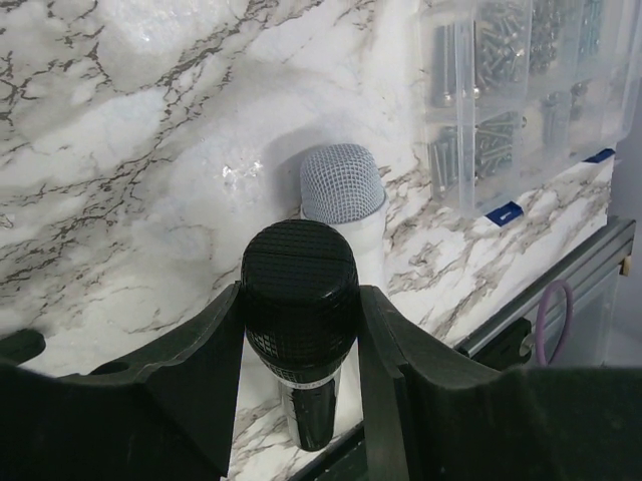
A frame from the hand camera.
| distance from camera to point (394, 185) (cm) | 27.0 |
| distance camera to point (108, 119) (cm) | 17.0 |
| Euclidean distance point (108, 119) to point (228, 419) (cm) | 13.7 |
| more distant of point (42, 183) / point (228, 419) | point (42, 183) |
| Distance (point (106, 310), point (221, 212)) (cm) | 7.6 |
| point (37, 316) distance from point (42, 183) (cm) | 6.3 |
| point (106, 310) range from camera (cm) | 19.7 |
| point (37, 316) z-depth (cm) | 18.2 |
